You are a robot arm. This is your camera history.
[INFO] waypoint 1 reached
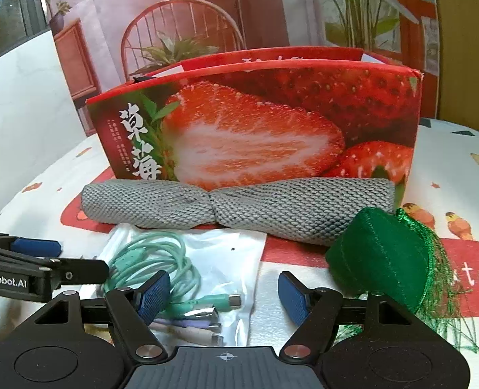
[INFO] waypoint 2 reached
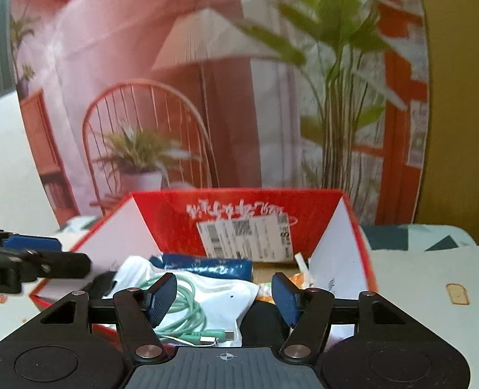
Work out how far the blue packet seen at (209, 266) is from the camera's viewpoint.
About 27.7 cm from the camera.

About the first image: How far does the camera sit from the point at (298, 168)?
19.8 cm, roughly.

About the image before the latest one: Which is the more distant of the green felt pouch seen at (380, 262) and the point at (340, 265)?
It would be the point at (340, 265).

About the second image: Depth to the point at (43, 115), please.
I'd say 61.6 cm.

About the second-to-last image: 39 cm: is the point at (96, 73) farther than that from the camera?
yes

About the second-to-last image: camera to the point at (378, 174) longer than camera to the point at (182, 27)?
no

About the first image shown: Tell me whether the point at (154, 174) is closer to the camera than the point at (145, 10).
yes

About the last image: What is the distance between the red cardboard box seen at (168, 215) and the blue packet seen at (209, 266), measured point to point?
Around 11.5 cm, point to point.

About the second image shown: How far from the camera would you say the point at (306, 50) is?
Around 42.9 cm.

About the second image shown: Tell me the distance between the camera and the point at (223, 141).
Estimated at 55.9 cm.

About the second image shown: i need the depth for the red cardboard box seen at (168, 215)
About 35.5 cm.

